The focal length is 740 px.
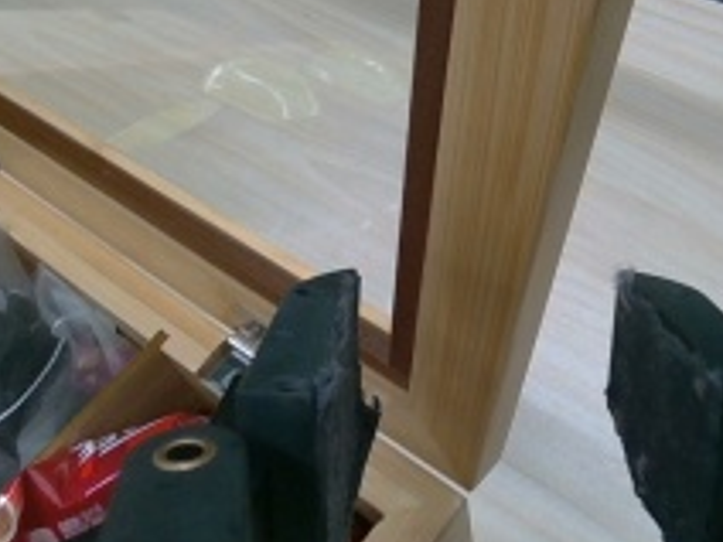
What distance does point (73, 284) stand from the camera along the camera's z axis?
19.1 centimetres

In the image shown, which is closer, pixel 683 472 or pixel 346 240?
pixel 683 472

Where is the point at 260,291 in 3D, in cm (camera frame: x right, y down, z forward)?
(-2.1, 0.4, 16.2)

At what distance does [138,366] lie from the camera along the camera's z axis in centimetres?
17.4

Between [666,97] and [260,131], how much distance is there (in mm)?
169

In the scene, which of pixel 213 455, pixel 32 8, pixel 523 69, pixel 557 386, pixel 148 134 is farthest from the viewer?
pixel 32 8

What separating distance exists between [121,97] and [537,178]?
28.5cm

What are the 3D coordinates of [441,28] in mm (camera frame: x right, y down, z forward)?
(10, -31, 94)

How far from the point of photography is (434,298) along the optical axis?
0.400 ft

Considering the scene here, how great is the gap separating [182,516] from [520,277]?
0.211 feet

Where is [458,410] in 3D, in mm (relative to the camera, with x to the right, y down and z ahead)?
(18, 26, 136)

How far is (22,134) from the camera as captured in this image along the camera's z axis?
0.203m

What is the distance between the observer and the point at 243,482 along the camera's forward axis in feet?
0.211

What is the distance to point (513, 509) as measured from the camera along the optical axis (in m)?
0.215

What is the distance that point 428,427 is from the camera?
14.5cm

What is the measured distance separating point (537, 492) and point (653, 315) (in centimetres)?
14.8

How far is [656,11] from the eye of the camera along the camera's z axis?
32.6 centimetres

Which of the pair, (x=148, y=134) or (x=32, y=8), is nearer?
(x=148, y=134)

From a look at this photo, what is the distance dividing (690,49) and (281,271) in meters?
0.237

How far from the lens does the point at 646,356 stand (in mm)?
84

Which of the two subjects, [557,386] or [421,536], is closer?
[421,536]

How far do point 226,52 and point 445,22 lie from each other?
0.275 meters

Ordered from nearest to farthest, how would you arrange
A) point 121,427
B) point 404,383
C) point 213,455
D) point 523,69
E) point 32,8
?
point 213,455 → point 523,69 → point 404,383 → point 121,427 → point 32,8
